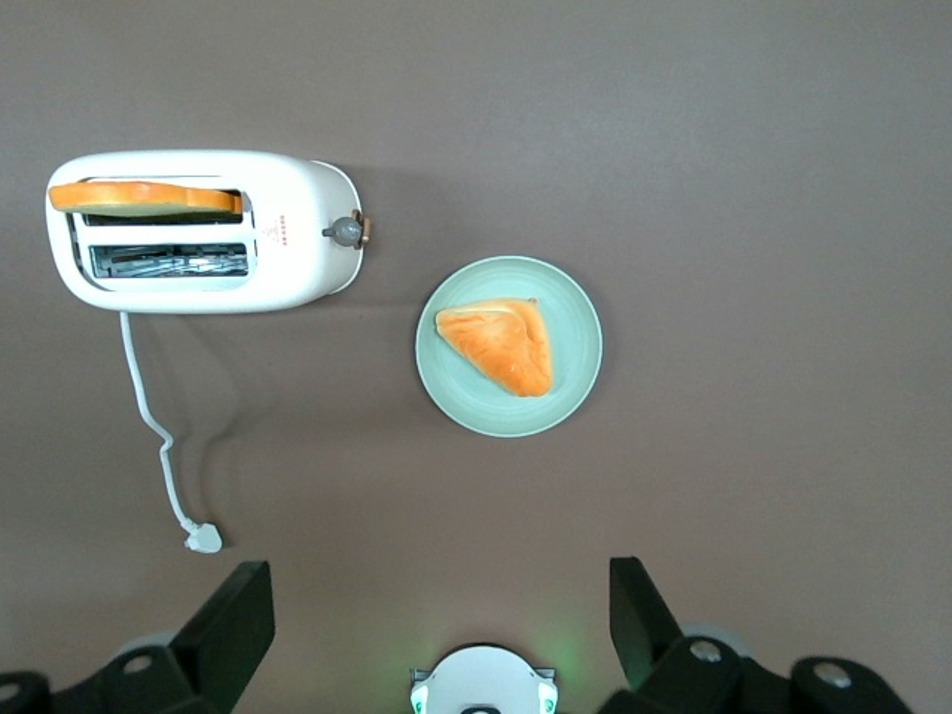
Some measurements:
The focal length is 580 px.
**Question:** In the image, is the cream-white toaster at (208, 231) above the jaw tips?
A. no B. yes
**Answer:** B

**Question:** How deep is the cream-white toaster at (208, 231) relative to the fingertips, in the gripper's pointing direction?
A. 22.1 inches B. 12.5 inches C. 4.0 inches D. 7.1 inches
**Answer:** B

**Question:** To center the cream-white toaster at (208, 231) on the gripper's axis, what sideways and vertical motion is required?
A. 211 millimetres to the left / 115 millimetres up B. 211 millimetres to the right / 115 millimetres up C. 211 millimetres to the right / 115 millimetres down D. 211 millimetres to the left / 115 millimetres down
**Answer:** A

